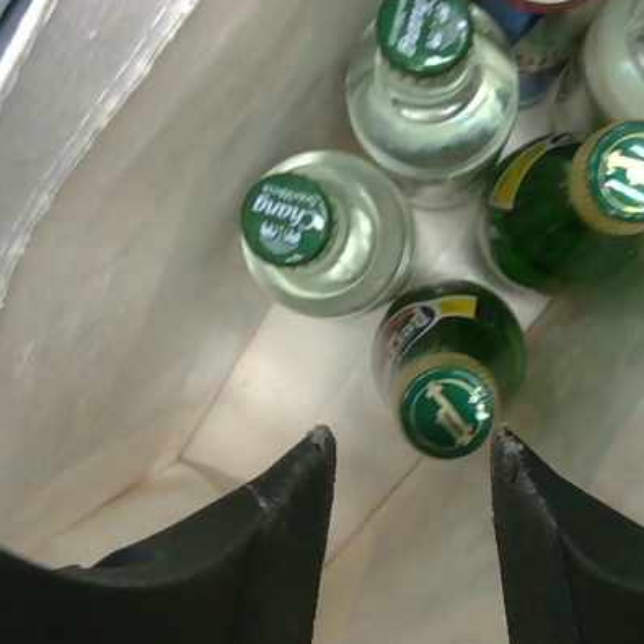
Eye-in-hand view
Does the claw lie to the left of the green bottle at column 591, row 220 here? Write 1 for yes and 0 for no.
1
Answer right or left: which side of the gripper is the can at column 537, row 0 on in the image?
Right
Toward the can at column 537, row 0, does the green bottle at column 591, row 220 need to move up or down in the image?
Up
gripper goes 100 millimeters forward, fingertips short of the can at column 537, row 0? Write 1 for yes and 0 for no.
1
